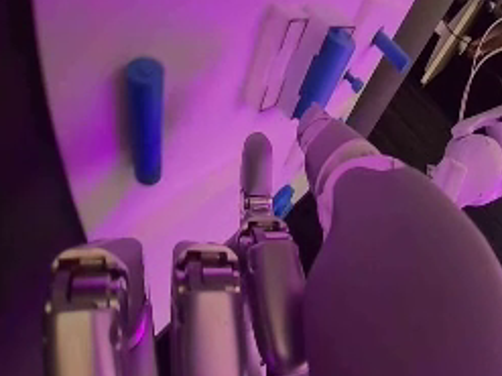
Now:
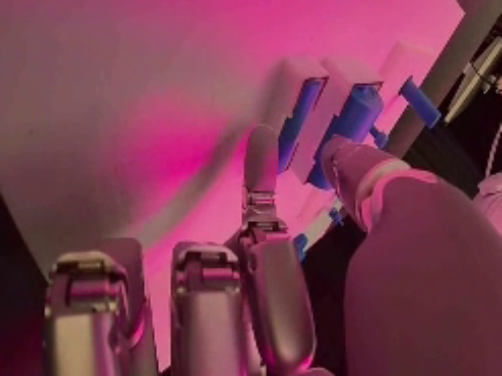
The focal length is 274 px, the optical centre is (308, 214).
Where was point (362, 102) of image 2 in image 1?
[338, 41]
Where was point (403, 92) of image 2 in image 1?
[376, 42]
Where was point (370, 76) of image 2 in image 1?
[345, 21]
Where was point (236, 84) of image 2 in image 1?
[237, 25]
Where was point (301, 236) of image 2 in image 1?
[289, 187]
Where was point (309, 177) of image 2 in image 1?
[295, 112]
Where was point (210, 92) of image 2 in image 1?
[218, 30]
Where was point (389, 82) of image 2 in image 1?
[361, 30]
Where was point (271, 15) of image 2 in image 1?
out of view
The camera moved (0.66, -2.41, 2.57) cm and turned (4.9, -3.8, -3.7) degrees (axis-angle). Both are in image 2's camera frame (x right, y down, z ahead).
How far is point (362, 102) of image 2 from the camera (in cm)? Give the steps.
In image 1: (338, 41)
Lens distortion: too large to triangulate
Depth ≈ 14.0 cm
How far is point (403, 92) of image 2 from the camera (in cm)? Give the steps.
In image 1: (376, 42)
Lens distortion: too large to triangulate
Depth ≈ 24.5 cm
